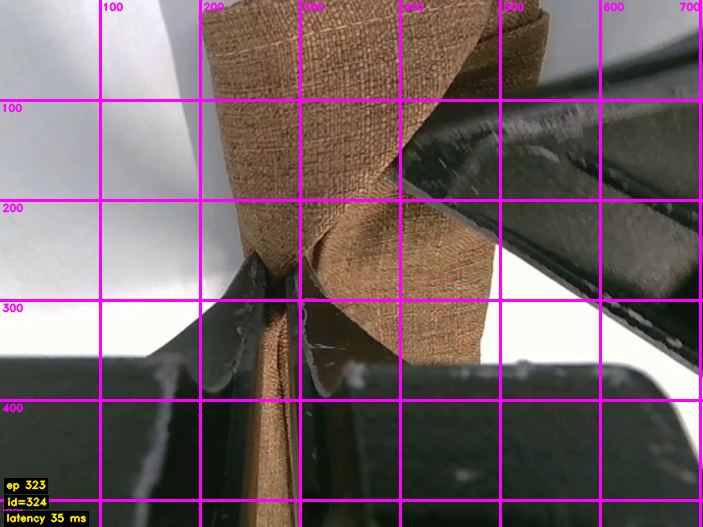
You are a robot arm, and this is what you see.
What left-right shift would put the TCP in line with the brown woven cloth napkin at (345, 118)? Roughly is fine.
Right by 17 mm
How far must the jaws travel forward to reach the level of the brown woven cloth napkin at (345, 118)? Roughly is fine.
10 mm
